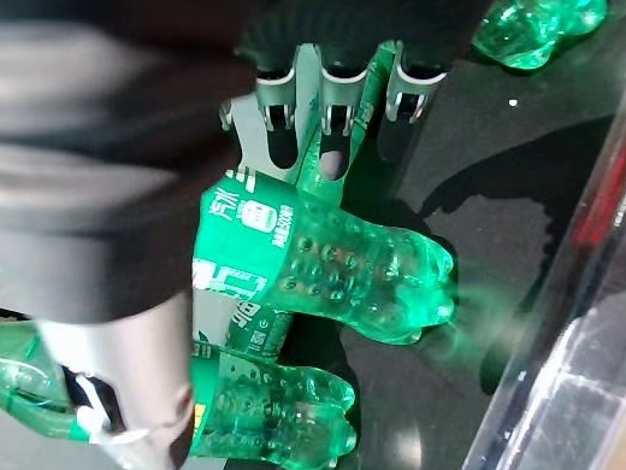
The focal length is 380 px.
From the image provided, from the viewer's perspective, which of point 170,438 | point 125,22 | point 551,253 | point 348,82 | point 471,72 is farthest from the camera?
point 471,72

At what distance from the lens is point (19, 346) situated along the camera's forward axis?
176mm

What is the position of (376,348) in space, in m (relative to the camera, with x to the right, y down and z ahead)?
(0.044, 0.081, 0.271)

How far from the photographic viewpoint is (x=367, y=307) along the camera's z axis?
0.679 feet

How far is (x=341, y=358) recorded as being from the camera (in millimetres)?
297

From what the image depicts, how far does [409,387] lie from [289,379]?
76mm

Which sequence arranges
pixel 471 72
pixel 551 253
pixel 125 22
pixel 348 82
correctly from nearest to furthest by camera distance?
pixel 125 22, pixel 348 82, pixel 551 253, pixel 471 72

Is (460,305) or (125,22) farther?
(460,305)

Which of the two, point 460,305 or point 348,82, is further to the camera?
point 460,305

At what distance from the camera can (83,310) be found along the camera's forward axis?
0.058 m

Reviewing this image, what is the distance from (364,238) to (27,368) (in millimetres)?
180

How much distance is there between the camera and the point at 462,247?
236 mm

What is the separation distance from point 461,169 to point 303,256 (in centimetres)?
13.6

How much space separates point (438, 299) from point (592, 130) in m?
0.109

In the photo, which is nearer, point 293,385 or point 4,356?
point 4,356

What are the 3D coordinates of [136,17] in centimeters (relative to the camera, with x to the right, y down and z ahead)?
(-2.0, -2.4, 4.2)

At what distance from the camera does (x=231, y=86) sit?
0.189 ft

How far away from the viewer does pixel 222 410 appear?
0.210 m

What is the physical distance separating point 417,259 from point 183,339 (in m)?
0.167

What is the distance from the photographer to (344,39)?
3.36 inches

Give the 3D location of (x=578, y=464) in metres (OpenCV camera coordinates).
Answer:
(0.104, 0.091, 0.155)

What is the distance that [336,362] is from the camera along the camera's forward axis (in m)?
0.300

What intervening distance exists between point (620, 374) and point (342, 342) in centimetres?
17.8
